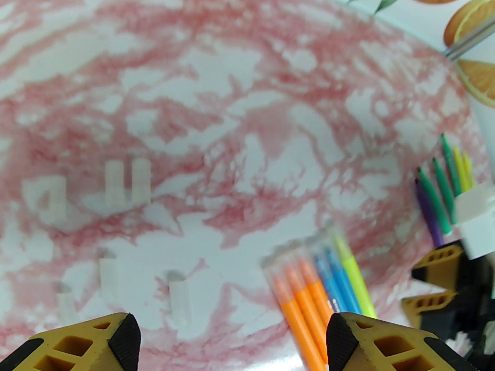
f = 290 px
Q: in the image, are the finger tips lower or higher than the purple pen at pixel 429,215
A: lower
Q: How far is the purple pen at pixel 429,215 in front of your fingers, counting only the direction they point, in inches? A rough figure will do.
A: 8 in
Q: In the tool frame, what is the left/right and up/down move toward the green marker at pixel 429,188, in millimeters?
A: 298 mm right, 68 mm down
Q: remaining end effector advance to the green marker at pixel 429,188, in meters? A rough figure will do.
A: 0.22 m
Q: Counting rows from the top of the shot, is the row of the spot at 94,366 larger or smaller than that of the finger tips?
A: larger
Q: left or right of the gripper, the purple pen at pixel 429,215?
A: right
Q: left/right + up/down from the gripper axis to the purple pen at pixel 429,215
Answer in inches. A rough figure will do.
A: 11 in right, 4 in down
